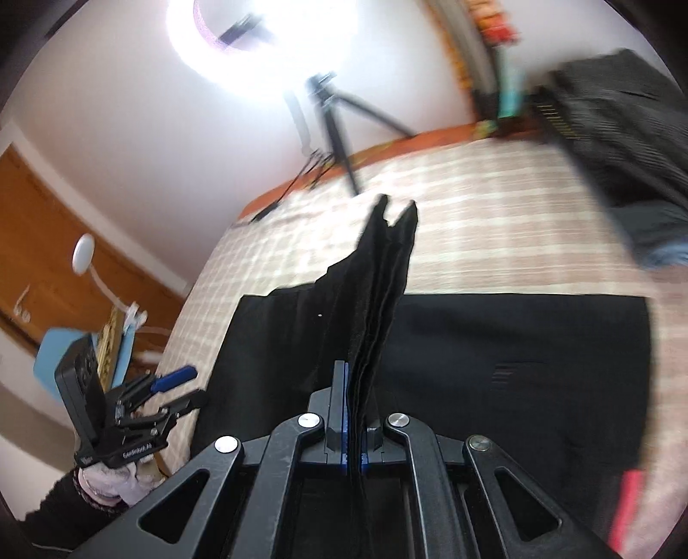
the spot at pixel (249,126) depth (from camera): 47.0 centimetres
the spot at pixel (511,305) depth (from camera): 16.7 centimetres
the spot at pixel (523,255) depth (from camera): 18.6 centimetres
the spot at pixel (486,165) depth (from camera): 26.2 centimetres
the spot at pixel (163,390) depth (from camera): 22.7 centimetres
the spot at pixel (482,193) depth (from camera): 24.4 centimetres
